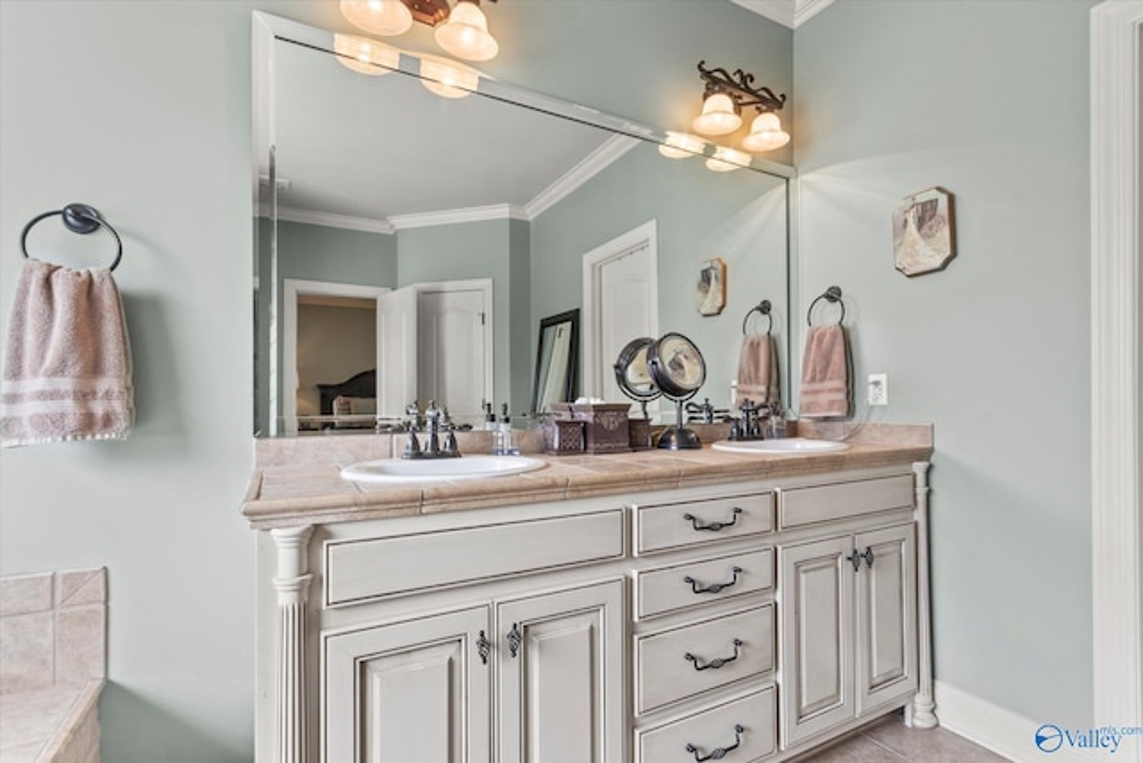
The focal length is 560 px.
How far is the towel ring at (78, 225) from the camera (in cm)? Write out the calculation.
Opposite edges: (19, 234), (123, 249)
Real span ~ 23.6 cm
Apparent span = sqrt((123 - 19)**2 + (249 - 234)**2) = 105 px
Depth = focal length * real span / apparent span = 560 * 23.6 / 105 = 125.9 cm
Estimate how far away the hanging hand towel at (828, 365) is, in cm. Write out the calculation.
Opposite edges: (825, 324), (825, 418)
Real span ~ 35.3 cm
Apparent span = 418 - 324 = 94 px
Depth = focal length * real span / apparent span = 560 * 35.3 / 94 = 210.3 cm
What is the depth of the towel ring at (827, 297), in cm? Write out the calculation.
Opposite edges: (837, 285), (837, 323)
Real span ~ 14.6 cm
Apparent span = 323 - 285 = 38 px
Depth = focal length * real span / apparent span = 560 * 14.6 / 38 = 215.2 cm
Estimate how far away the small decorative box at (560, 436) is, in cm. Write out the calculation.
Opposite edges: (542, 436), (584, 436)
Real span ~ 12.6 cm
Apparent span = 584 - 542 = 42 px
Depth = focal length * real span / apparent span = 560 * 12.6 / 42 = 168.0 cm
